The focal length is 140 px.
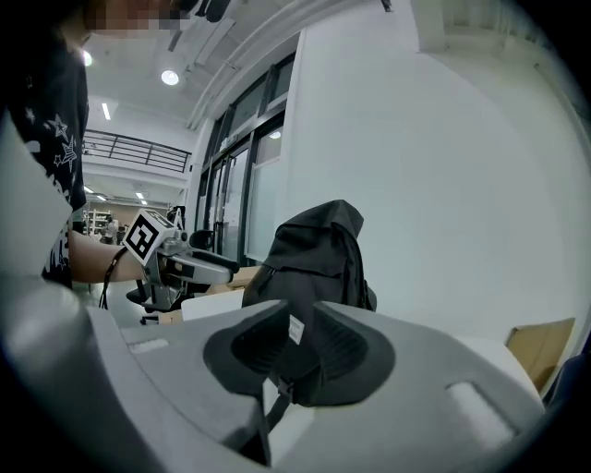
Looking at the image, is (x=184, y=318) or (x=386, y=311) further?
(x=386, y=311)

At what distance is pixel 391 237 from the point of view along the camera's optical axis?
1.800 ft

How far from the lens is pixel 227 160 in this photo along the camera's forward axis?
2.11 metres

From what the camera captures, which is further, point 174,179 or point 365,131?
point 174,179

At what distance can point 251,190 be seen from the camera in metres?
1.71

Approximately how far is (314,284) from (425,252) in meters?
0.56

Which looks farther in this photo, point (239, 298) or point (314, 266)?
point (239, 298)

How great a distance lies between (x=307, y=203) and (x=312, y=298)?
688mm

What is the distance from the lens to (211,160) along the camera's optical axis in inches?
102.56

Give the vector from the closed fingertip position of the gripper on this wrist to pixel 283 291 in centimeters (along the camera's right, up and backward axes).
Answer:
(-1.6, -5.1, -13.3)

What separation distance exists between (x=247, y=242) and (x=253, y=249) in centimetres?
15.0

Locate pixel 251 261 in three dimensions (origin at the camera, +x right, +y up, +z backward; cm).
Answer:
(-57.8, -36.0, -171.6)

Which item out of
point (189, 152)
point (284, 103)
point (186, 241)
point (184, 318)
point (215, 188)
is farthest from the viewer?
point (189, 152)

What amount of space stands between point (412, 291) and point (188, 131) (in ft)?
20.39

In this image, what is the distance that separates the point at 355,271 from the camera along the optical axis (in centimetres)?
17.3

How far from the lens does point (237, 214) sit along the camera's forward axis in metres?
1.85

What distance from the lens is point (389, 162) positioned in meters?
0.55

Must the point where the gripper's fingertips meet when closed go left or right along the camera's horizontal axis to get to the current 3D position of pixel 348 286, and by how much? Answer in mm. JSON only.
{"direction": "right", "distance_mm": 75}

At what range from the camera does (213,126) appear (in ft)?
10.20

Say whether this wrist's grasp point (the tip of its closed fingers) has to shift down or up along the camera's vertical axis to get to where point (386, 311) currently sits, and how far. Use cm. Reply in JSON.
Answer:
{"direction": "down", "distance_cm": 30.6}

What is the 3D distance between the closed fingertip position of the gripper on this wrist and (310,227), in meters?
0.18

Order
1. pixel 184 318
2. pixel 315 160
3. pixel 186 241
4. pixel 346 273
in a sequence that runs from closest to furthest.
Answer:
pixel 346 273, pixel 186 241, pixel 184 318, pixel 315 160

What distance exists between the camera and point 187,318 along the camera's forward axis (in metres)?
0.39

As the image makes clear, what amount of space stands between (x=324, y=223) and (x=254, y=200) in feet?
5.21

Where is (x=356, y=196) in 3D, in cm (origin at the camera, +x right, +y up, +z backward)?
(30.0, 18.7, -65.4)

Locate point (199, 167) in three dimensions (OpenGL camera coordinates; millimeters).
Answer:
(-2571, 1737, -3026)

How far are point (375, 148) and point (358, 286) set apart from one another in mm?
733
